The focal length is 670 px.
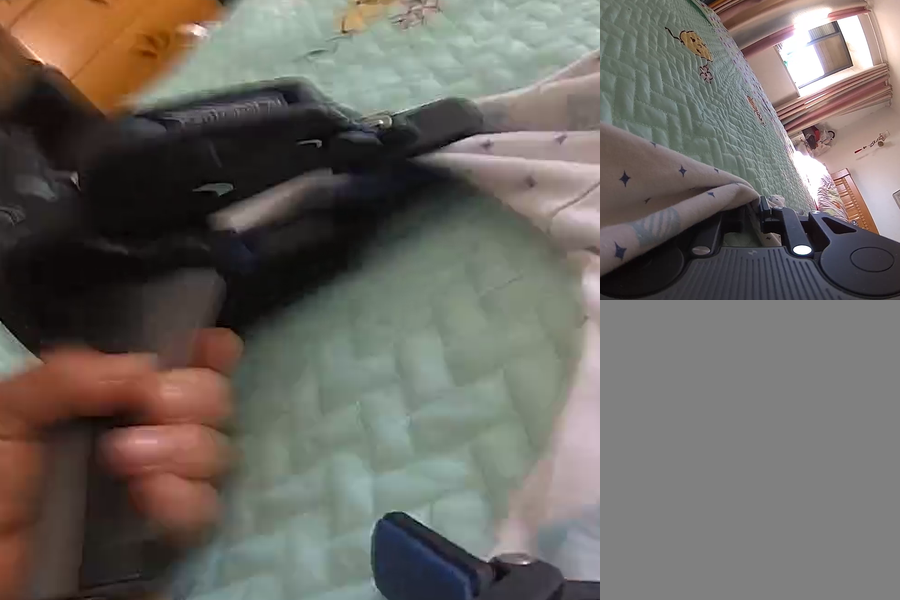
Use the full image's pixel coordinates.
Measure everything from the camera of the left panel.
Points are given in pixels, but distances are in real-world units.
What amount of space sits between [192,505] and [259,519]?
0.021m

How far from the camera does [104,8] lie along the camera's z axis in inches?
51.64

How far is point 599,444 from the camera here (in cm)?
14.0

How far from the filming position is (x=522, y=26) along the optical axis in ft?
1.055

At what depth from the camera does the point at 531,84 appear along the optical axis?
274 mm

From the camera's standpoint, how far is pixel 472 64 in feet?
1.043

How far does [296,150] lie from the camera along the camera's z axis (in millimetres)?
240

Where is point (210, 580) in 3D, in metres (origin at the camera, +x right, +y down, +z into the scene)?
(-0.022, 0.076, 0.172)

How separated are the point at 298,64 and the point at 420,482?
14.15 inches

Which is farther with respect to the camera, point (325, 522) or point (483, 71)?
point (483, 71)

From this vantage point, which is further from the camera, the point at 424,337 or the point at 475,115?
the point at 475,115

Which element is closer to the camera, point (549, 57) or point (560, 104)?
point (560, 104)

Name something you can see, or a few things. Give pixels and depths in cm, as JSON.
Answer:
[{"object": "bed", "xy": [387, 417], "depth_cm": 18.5}]

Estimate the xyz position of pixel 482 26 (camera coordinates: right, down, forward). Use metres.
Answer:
(0.106, -0.150, 0.348)

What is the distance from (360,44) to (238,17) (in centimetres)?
31.0

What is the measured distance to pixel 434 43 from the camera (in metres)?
0.362

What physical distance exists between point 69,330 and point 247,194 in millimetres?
81

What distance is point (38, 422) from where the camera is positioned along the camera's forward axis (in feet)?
0.671
